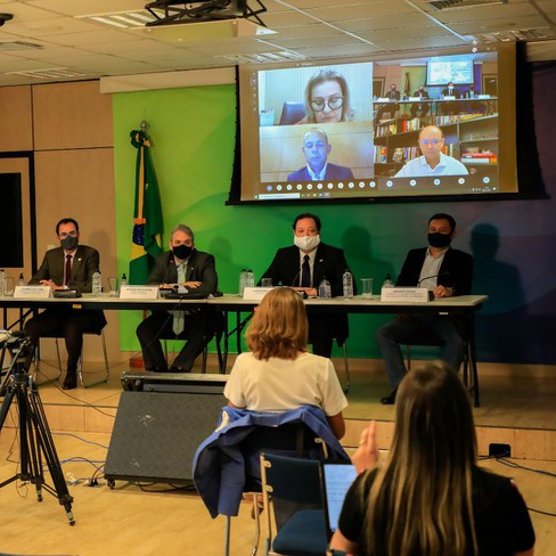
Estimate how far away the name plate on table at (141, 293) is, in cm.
745.3
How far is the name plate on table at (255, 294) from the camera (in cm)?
709.0
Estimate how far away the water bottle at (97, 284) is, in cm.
788.3
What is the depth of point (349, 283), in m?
7.02
